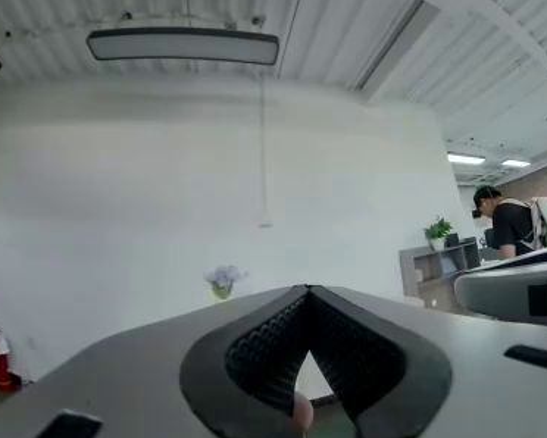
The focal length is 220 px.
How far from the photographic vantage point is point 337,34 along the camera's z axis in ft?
4.14

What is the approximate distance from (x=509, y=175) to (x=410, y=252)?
685.3 centimetres

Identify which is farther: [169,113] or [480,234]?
[480,234]

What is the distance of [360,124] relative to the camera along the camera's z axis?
5.911 ft

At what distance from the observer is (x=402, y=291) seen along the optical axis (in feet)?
5.08

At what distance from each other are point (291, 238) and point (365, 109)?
1.45m

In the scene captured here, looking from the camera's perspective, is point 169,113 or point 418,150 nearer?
point 169,113

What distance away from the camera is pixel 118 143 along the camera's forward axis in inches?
57.34

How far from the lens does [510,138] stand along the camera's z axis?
2.65m

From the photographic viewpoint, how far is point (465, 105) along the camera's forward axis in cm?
193.3

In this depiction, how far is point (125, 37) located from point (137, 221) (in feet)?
3.69

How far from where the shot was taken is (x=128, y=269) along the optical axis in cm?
133.5

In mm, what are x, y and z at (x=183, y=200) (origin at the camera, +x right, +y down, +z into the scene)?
(-605, -110, 1463)

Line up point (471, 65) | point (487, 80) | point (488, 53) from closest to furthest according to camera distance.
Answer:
point (488, 53)
point (471, 65)
point (487, 80)

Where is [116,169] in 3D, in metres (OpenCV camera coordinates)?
(-1.124, -0.305, 1.426)

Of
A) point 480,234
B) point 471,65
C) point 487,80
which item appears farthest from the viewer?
point 480,234

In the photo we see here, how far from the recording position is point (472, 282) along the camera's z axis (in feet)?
0.38

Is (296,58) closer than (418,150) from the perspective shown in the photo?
Yes

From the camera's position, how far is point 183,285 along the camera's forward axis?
1369 mm

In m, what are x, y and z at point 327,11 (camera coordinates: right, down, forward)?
(0.322, -1.393, 1.058)

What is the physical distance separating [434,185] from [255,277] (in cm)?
183.2

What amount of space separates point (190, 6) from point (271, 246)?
1.71 m

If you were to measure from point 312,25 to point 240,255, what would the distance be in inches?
66.65
